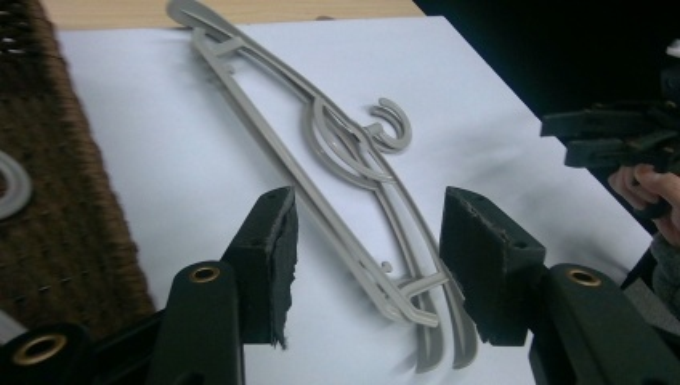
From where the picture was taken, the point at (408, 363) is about 27.8 centimetres away.
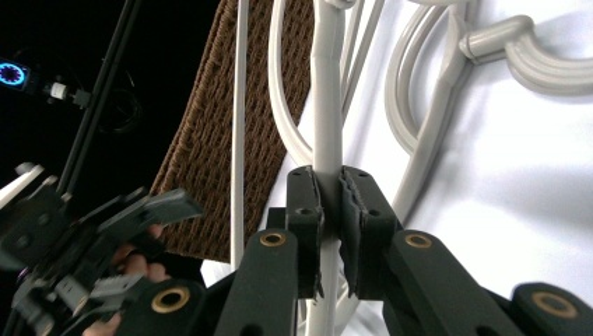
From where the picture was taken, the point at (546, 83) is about 13.3 centimetres away.
